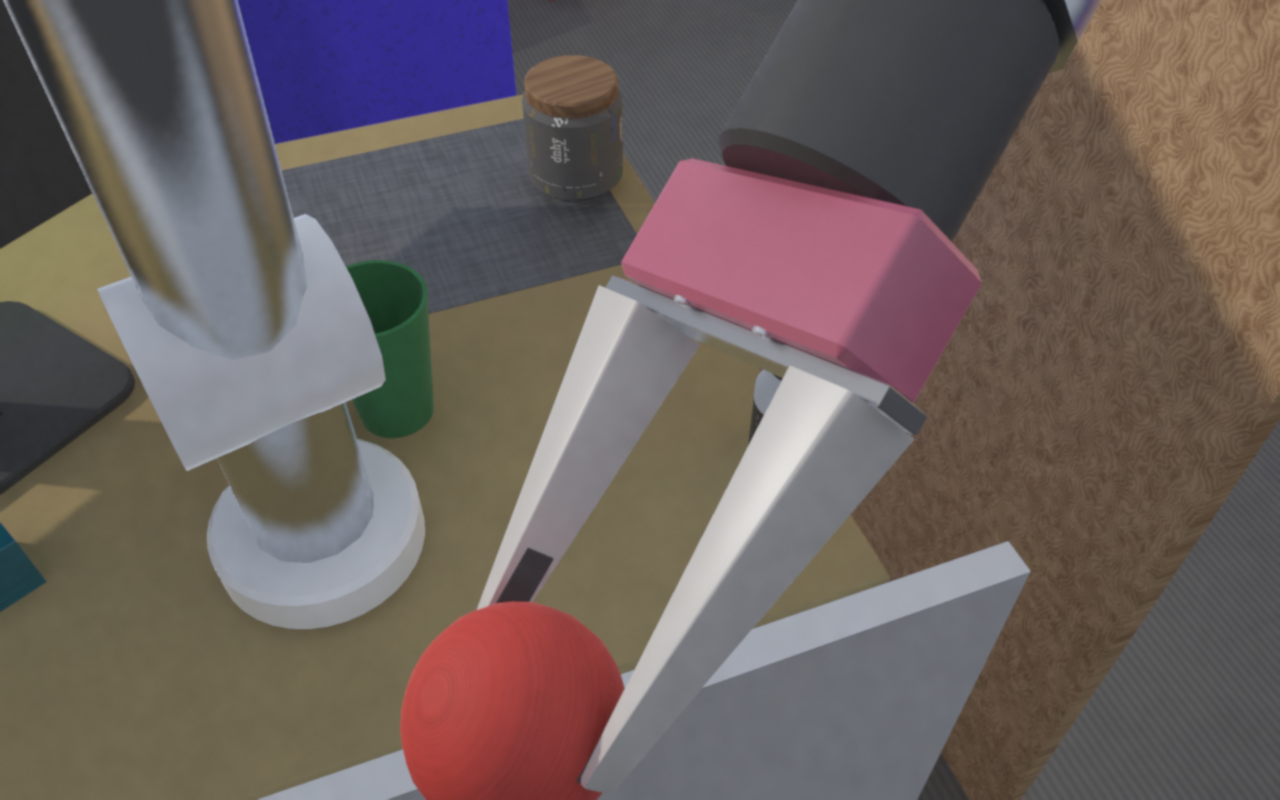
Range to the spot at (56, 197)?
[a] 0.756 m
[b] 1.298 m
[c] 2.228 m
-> a
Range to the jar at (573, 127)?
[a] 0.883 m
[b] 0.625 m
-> a
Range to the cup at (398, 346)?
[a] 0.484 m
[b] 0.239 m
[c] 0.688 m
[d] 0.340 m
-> c
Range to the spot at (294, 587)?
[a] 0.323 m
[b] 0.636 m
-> b
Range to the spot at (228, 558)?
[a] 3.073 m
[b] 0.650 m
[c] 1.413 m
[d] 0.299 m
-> b
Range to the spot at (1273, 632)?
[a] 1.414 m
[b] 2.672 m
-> a
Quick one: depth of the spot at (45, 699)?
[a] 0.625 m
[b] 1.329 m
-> a
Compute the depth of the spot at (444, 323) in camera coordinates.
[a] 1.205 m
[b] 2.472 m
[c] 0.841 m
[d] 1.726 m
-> c
